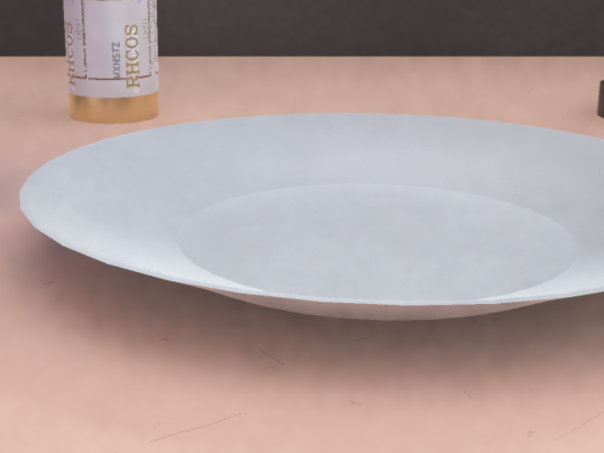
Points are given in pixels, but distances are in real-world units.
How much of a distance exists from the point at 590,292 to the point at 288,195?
0.190 m

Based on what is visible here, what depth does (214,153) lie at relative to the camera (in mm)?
486

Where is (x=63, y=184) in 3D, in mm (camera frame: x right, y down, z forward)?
(-89, -16, 410)

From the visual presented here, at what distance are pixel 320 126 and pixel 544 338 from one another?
0.216 m

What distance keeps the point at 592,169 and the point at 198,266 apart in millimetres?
183

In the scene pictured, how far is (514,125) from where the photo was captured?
1.656ft

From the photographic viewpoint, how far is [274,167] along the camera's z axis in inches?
19.20

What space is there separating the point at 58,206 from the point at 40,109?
28.9 centimetres

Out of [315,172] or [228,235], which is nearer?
[228,235]

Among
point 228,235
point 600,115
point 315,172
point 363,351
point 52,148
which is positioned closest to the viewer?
point 363,351

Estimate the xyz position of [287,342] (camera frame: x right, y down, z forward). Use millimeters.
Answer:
(-4, 34, 322)

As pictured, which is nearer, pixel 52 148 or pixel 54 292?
pixel 54 292

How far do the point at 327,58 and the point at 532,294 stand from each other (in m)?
0.556

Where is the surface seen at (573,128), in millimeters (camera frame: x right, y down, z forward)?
(154, -55, 621)

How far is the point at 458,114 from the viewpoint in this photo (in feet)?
2.157

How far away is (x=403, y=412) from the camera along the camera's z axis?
0.915ft

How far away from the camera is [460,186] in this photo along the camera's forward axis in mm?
475

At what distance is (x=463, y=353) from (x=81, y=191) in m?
0.169

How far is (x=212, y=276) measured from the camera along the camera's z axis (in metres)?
0.359

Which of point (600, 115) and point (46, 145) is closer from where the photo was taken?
point (46, 145)

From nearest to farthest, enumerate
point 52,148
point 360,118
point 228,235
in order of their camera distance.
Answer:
point 228,235
point 360,118
point 52,148

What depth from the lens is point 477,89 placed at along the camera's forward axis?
74.4 centimetres

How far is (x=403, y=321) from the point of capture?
33.9 centimetres
